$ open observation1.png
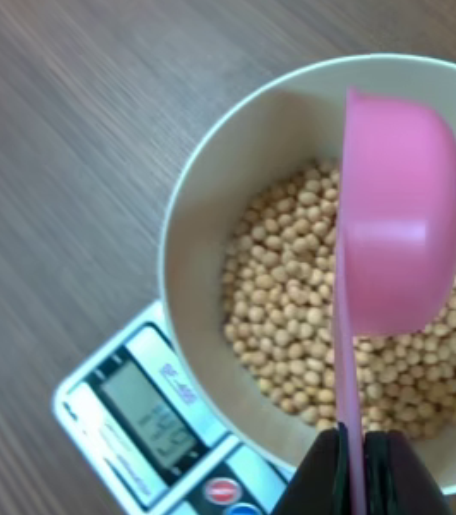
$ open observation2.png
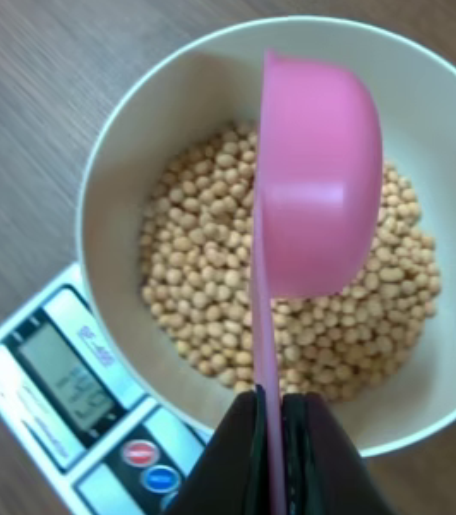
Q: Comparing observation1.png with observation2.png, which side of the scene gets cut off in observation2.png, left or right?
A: left
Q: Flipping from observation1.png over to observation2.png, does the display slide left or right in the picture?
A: left
